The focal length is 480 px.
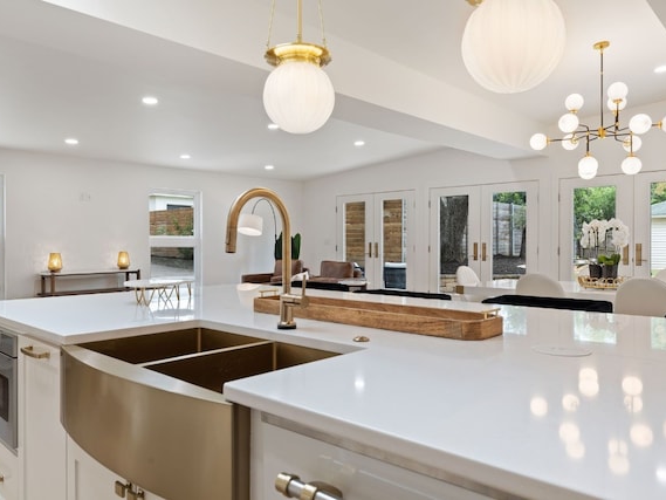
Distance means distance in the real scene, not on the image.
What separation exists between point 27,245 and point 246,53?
16.1 feet

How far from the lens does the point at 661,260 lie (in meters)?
5.46

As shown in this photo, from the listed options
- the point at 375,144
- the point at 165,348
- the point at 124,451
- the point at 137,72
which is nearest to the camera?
the point at 124,451

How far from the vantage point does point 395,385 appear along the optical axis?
0.87 meters

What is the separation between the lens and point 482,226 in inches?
273

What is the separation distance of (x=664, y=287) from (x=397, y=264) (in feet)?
17.6

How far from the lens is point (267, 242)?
896 centimetres

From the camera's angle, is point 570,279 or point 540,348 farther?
point 570,279

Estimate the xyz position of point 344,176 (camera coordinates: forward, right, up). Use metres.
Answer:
(8.71, 0.21, 1.33)

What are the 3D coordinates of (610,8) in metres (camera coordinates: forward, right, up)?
(3.15, 1.83, 1.59)

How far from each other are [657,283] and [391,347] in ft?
7.57

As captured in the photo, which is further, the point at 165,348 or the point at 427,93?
the point at 427,93

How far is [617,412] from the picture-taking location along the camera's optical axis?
72 cm

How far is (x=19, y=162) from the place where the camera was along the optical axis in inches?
242

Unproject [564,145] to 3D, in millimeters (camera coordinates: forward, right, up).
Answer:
(3987, 1938, 871)

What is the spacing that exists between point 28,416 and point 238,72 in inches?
83.1

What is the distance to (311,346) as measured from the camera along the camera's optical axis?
1319 millimetres

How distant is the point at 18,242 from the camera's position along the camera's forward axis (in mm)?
6119

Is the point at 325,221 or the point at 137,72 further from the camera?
the point at 325,221

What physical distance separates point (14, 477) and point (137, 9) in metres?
2.05

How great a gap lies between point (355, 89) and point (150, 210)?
16.5 feet

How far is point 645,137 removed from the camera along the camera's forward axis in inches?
217

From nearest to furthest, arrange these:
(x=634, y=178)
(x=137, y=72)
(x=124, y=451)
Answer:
(x=124, y=451)
(x=137, y=72)
(x=634, y=178)
